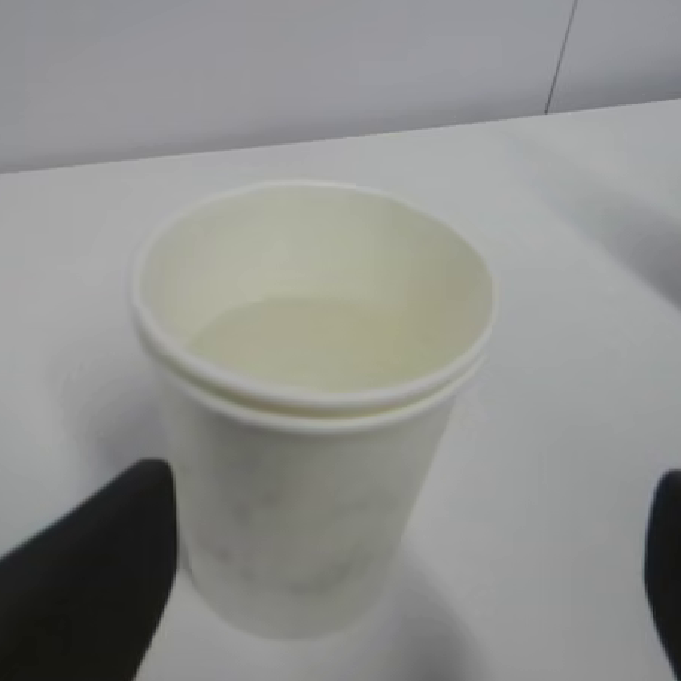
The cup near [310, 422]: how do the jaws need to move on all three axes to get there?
1.8 centimeters left, 1.3 centimeters up and 0.2 centimeters forward, gripper frame.

